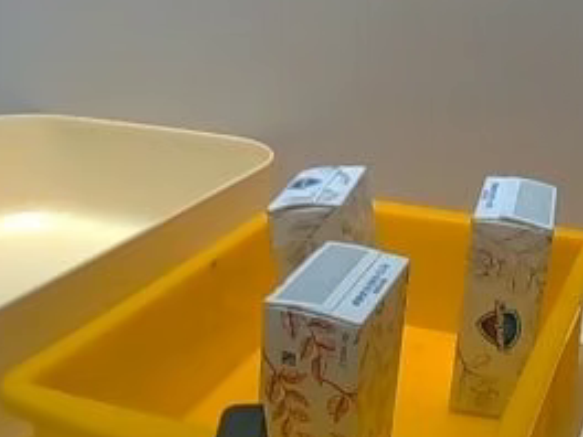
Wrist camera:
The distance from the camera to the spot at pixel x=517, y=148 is 505 millimeters.
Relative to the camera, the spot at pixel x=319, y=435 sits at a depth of 299 millimeters.
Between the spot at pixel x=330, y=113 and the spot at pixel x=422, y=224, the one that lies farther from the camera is the spot at pixel x=330, y=113.
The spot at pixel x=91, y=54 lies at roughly 630 millimeters from the camera.
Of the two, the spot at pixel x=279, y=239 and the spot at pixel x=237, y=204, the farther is the spot at pixel x=237, y=204.
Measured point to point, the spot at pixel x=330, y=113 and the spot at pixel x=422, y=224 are 121 millimeters apart.
